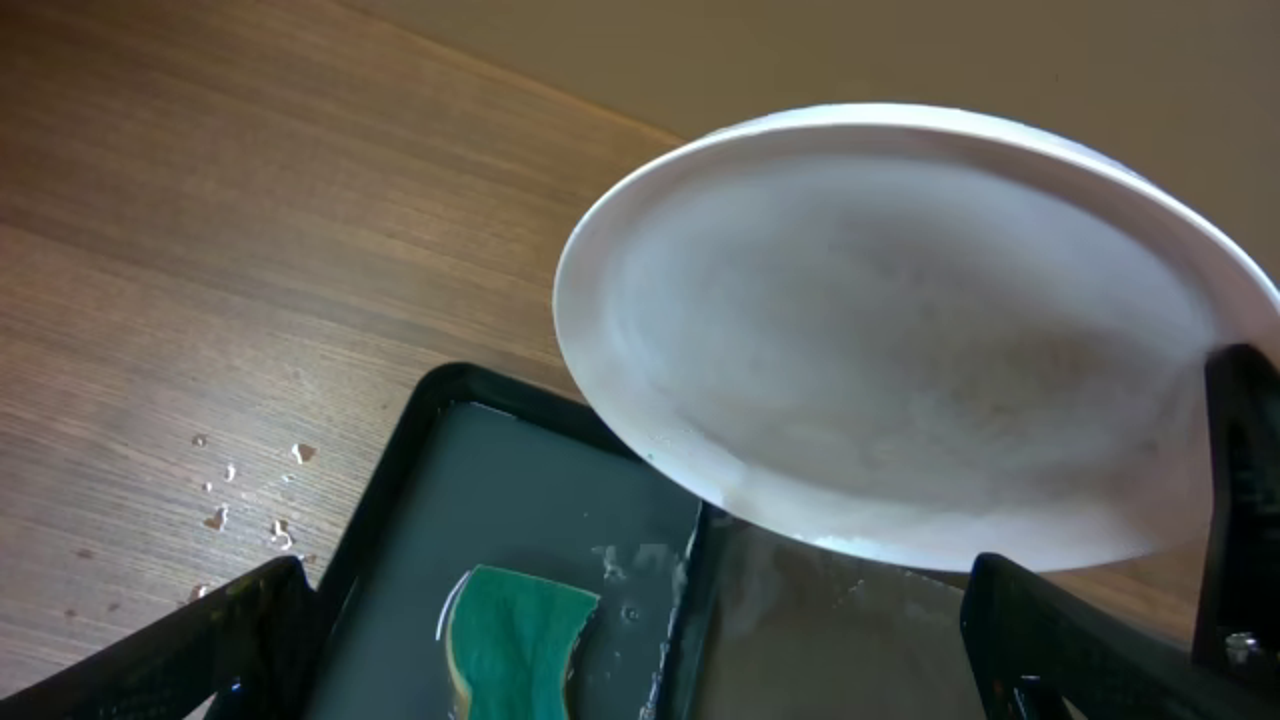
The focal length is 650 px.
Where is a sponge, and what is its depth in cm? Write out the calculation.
Location: (517, 639)
Opposite edges: (438, 633), (566, 666)
Span in the image = sqrt((566 - 438)^2 + (666 - 633)^2) = 132 px
Physical span: about 6.9 cm
Distance = focal length * physical span / span in the image = 650 * 6.9 / 132 = 34.0 cm
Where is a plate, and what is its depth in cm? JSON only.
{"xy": [921, 341], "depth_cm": 19.0}
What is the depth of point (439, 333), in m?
0.42
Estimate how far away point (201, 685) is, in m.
0.07
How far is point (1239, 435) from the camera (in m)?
0.14
